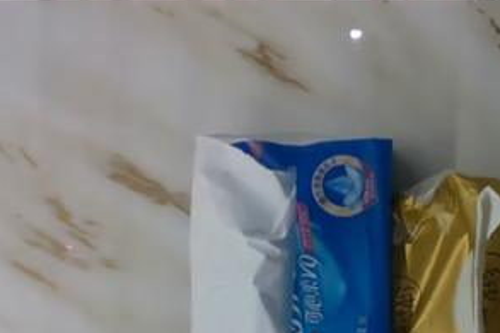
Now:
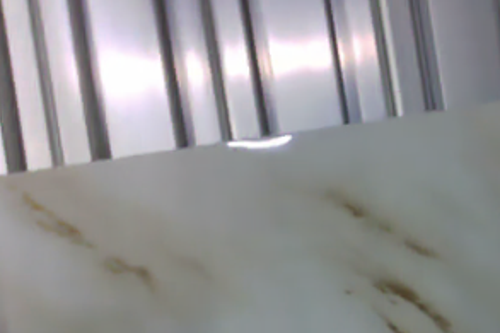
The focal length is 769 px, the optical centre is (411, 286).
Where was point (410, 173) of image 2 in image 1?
out of view
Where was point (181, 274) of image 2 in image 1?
out of view
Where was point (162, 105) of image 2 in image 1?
out of view
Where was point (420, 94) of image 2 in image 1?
out of view
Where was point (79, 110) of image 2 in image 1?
out of view
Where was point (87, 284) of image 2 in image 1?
out of view
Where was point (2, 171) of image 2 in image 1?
out of view
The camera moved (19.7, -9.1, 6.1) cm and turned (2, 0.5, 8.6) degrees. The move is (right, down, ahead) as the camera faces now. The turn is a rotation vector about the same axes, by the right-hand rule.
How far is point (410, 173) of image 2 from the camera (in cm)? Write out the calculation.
Match in image 1: out of view, so can't triangulate
Depth ≈ 36.4 cm
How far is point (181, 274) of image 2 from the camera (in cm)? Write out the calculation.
Match in image 1: out of view, so can't triangulate
Depth ≈ 36.2 cm
